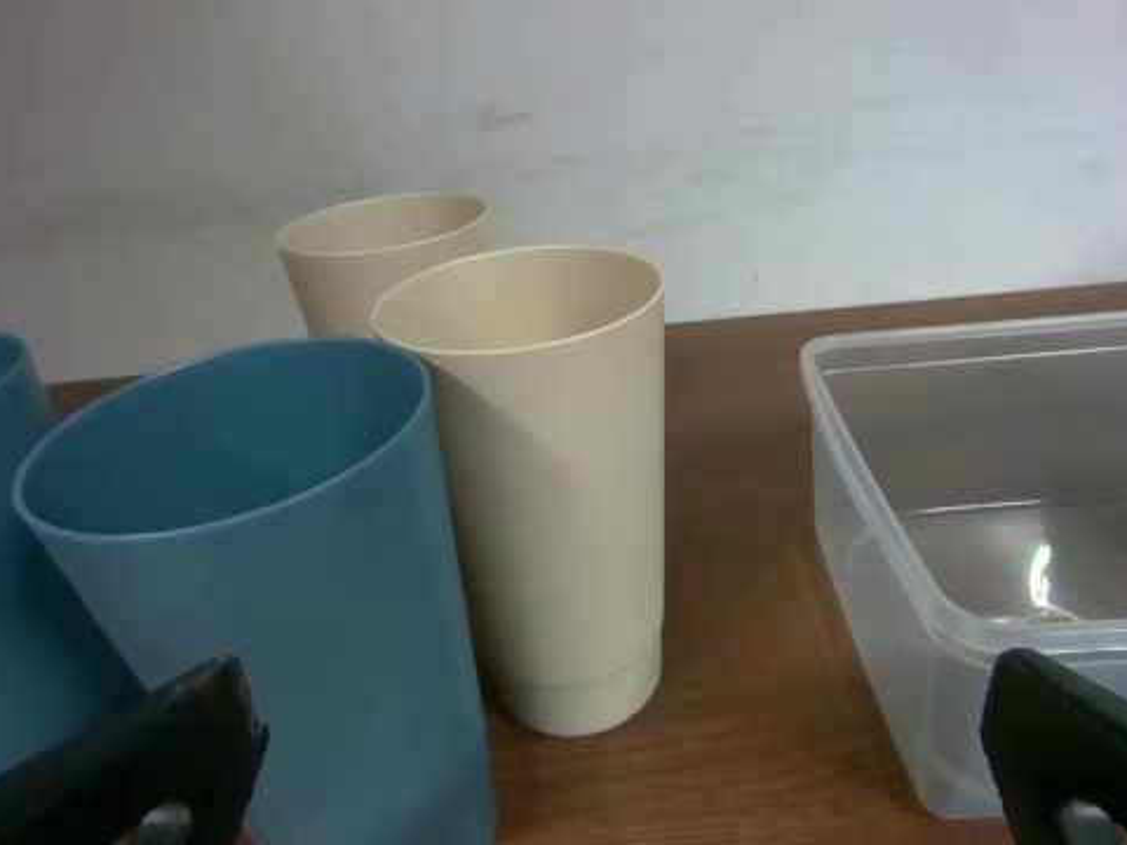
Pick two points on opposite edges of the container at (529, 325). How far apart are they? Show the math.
Physical span: about 18.2 cm
Opposite edges: (500, 251), (647, 699)
Apparent span = sqrt((647 - 500)^2 + (699 - 251)^2) = 472 px
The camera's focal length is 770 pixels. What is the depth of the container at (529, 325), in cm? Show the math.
Distance = focal length * physical span / apparent span = 770 * 18.2 / 472 = 29.7 cm
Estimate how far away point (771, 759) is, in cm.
27.8
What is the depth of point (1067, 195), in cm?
61.9
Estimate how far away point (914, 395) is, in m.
0.358
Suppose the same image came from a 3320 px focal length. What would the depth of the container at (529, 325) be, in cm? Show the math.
Distance = focal length * physical span / apparent span = 3320 * 18.2 / 472 = 128.0 cm
